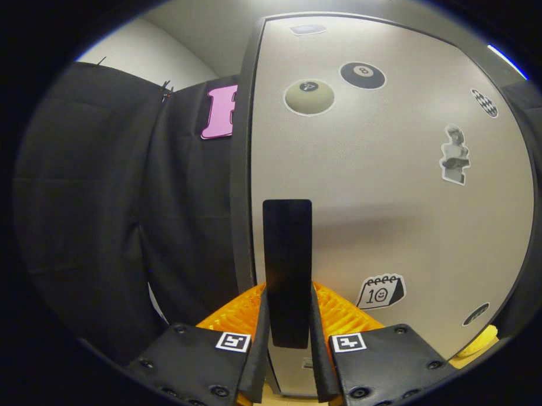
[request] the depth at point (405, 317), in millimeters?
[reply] About 112 mm
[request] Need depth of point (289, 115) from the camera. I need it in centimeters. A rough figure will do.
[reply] About 14 cm
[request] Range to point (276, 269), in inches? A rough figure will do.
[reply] About 4 in
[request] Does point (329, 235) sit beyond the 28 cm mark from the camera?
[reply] No
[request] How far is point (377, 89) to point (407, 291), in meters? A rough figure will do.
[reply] About 0.21 m
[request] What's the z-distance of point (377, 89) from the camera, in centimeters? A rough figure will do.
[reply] About 12 cm
